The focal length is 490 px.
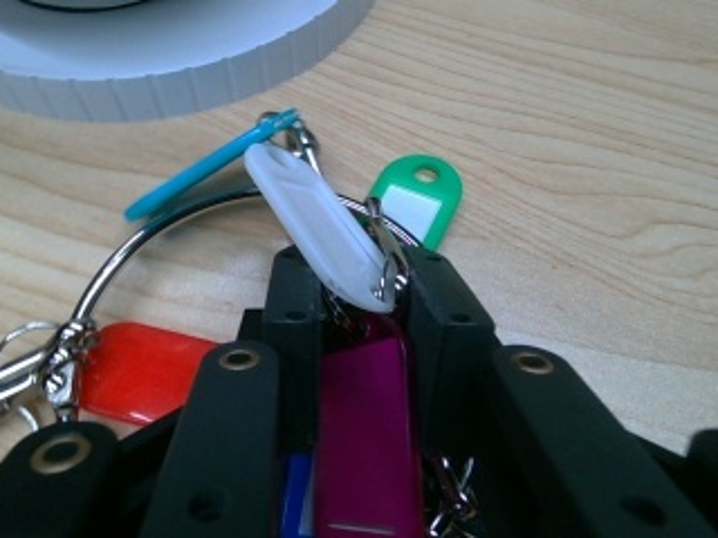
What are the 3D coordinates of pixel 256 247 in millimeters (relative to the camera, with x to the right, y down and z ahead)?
(-26, -5, 120)

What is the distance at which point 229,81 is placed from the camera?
0.438 feet

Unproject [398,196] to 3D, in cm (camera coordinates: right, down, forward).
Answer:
(1.0, -1.9, 12.6)

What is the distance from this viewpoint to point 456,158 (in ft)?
0.450

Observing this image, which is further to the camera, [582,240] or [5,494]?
[582,240]

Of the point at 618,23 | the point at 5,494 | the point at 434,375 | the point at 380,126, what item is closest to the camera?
the point at 5,494

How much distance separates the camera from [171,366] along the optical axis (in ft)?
0.307

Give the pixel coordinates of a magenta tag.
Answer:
(360,413)

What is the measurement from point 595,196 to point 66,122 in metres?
0.148

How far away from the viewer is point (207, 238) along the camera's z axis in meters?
0.120

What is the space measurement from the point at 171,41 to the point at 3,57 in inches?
1.79

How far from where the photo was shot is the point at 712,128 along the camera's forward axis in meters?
0.150

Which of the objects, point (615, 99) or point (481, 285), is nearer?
point (481, 285)

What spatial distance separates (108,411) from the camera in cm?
8.7

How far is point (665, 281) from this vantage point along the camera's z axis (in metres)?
0.126

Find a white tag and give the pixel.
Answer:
[319,225]

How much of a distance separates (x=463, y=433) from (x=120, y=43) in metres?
0.130

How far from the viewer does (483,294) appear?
120 millimetres

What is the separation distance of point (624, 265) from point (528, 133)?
0.045 m

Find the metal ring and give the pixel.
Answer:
[124,254]
